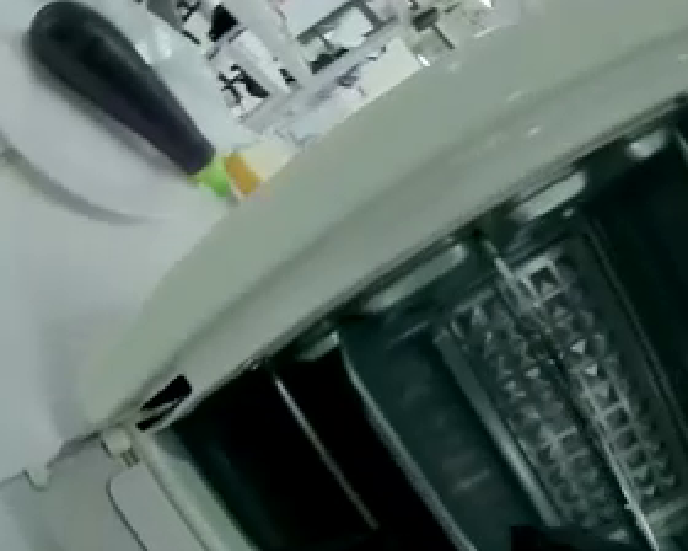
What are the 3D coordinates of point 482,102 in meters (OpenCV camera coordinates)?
(0.025, -0.034, 0.067)

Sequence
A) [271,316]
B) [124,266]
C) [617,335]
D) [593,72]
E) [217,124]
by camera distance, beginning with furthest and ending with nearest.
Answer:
[217,124], [617,335], [124,266], [271,316], [593,72]

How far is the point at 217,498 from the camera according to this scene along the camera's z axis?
0.374 ft

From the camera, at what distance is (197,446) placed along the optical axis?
4.75 inches

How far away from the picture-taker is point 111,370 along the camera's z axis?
0.106m

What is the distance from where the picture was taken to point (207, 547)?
10.0 centimetres

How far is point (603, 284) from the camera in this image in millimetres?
266

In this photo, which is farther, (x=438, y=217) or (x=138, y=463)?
(x=138, y=463)

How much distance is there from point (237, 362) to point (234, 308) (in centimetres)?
1.7

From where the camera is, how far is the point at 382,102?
0.074 metres

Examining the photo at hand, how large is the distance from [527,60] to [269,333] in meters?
0.082

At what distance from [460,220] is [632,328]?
0.273 metres

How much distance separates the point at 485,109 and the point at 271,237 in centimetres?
5.0

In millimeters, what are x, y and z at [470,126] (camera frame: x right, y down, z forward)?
(23, -29, 68)

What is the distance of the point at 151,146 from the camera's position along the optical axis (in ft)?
0.860

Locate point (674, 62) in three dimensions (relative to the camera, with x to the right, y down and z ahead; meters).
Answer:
(0.064, -0.050, 0.056)

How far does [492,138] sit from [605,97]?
26 millimetres

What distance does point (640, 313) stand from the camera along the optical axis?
249 mm

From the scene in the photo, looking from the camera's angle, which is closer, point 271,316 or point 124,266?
point 271,316

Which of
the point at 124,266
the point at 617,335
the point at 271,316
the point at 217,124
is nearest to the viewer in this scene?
the point at 271,316

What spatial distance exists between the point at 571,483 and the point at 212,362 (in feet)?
1.122

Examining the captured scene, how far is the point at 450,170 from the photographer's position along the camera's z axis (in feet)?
0.238

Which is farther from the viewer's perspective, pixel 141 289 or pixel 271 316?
pixel 141 289
